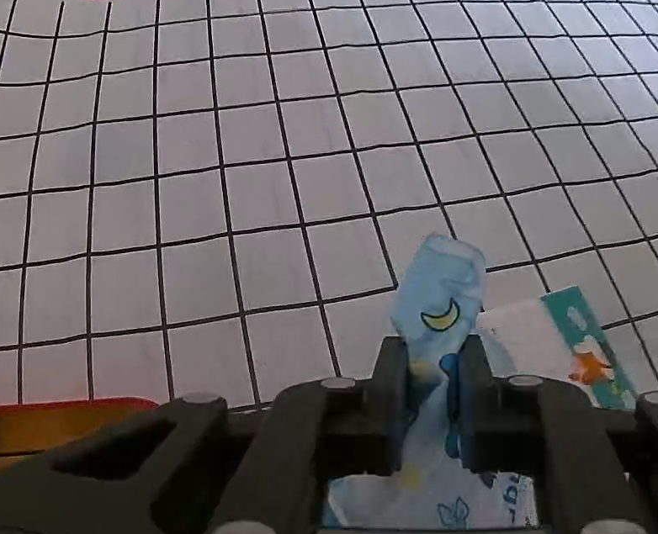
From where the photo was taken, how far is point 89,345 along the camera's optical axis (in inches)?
11.37

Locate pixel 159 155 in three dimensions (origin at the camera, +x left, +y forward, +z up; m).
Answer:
(0.100, 0.354, 0.062)

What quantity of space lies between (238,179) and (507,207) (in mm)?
152

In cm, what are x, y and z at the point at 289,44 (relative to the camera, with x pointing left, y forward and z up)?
(3.0, 41.3, 15.0)

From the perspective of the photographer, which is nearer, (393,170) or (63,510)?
(63,510)

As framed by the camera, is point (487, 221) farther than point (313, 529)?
Yes

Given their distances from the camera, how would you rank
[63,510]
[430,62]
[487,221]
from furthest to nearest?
[430,62]
[487,221]
[63,510]

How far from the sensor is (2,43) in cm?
38.6

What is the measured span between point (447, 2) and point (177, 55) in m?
0.21

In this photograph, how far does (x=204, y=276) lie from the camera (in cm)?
31.3

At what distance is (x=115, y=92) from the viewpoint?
0.38 metres

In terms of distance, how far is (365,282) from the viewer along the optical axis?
1.033 ft

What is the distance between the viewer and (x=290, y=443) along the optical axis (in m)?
0.09

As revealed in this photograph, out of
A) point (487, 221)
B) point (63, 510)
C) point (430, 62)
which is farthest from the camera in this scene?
point (430, 62)

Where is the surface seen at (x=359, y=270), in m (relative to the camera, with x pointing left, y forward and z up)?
(-0.015, 0.318, -0.002)

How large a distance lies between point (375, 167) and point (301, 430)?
0.915ft

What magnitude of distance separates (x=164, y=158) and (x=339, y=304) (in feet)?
0.45

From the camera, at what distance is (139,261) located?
0.32 metres

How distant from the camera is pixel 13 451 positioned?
23.7 cm

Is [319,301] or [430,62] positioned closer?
[319,301]

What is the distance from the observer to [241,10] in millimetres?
433

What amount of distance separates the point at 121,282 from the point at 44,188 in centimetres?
8.4

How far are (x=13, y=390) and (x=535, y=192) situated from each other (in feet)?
0.99
